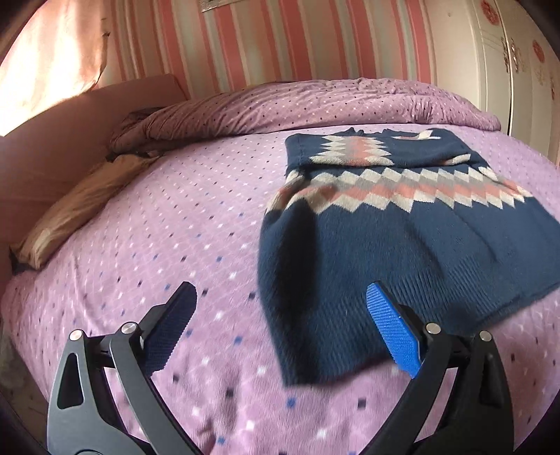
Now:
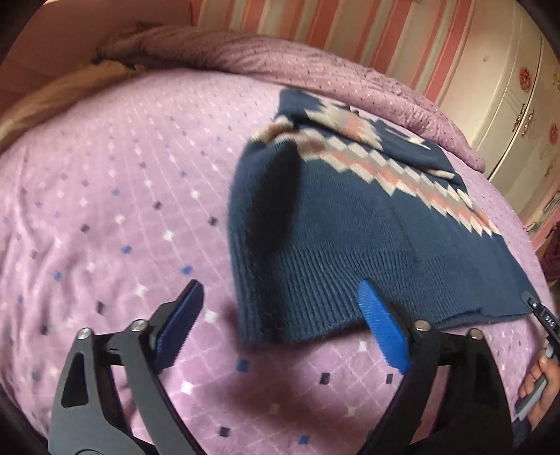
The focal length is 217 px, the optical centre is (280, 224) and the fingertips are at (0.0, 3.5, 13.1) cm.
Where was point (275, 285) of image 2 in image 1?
[306, 338]
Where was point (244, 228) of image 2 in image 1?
[273, 299]
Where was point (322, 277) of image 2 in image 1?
[348, 320]
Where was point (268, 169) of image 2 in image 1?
[286, 237]
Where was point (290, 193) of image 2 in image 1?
[310, 252]
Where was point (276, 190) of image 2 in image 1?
[296, 256]
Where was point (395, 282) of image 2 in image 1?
[419, 304]
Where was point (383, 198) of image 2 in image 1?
[400, 220]
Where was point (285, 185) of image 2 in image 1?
[304, 247]
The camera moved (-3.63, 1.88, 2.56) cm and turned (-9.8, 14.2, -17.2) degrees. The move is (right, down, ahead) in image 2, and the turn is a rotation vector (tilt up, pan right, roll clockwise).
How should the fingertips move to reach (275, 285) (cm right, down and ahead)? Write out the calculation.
Same point in image 1: (306, 338)
Lens distortion: significant, but it mostly cancels in the depth
With the camera's turn undone = (306, 338) rotated by (9.8, -14.2, 17.2) degrees = (225, 291)
Disparity in x = 225 - 275 = -50 px
Pixels from centre = 225 - 280 = -55 px
Depth = (focal length * move right - pixels from centre * move ahead) / disparity = (217 * (-3.63) - (-55) * 2.56) / (-50) = (-787.71 - (-140.8)) / (-50) = -646.91 / (-50) = 12.9 cm
Right of the camera: about -0.3 cm
Down from the camera: about 3.8 cm
Offset = (right, down, depth) - fingertips = (-0.3, 3.8, 12.9) - (0.0, 3.5, 13.1) = (-0.3, 0.3, -0.2) cm
Is that point where the fingertips would close? yes
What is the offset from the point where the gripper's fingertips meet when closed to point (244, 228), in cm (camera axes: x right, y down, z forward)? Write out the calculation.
Same point in image 1: (273, 299)
Lens distortion: small
With the camera's turn undone = (273, 299) rotated by (9.8, -14.2, 17.2) degrees = (203, 249)
Disparity in x = 203 - 244 = -41 px
Pixels from centre = 203 - 280 = -77 px
Depth = (focal length * move right - pixels from centre * move ahead) / disparity = (217 * (-3.63) - (-77) * 2.56) / (-41) = (-787.71 - (-197.12)) / (-41) = -590.59 / (-41) = 14.4 cm
Right of the camera = (x - centre x) * depth / focal length = (244 - 280) * 14.4 / 217 = -2.4 cm
Down from the camera = (y - centre y) * depth / focal length = (228 - 224) * 14.4 / 217 = 0.3 cm
Offset = (right, down, depth) - fingertips = (-2.4, 0.3, 14.4) - (0.0, 3.5, 13.1) = (-2.4, -3.2, 1.3) cm
Is that point where the fingertips would close? no
